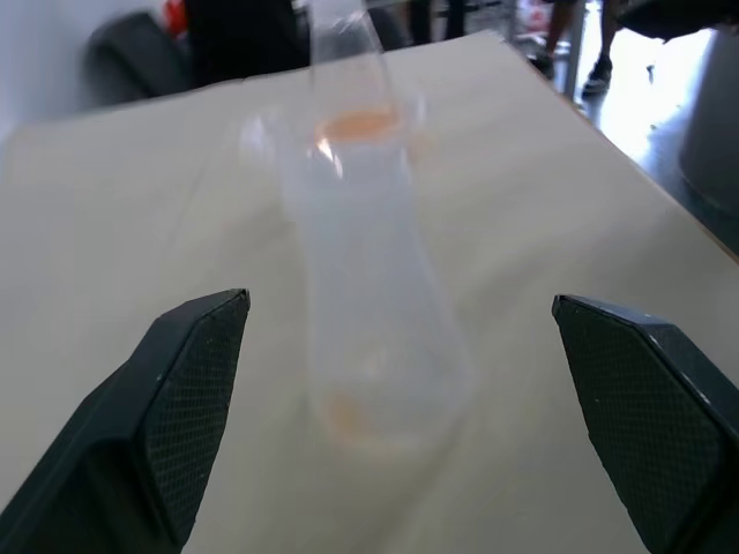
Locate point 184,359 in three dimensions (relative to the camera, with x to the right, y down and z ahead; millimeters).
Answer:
(-27, 12, 66)

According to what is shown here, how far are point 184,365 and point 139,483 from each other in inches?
0.64

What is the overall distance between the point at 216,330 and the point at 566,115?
50.8 cm

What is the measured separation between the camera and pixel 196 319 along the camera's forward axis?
0.244ft

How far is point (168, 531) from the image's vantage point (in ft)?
0.210

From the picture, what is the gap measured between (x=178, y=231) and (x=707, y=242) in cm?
42.3

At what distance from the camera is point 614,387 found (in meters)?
0.078

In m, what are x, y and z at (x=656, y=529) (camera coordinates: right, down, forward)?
(0.043, 0.038, 0.068)

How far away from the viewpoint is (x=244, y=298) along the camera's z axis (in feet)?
0.317

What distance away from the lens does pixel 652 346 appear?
69 mm

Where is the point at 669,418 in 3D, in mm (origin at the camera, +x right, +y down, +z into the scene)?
(44, 20, 65)

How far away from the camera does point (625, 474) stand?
7.6 cm

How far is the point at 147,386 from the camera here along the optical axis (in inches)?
2.40

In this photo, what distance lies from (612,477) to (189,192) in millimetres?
471

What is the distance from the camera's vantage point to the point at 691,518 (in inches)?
2.43

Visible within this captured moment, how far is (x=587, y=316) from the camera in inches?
3.48

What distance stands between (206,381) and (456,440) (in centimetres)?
16.4
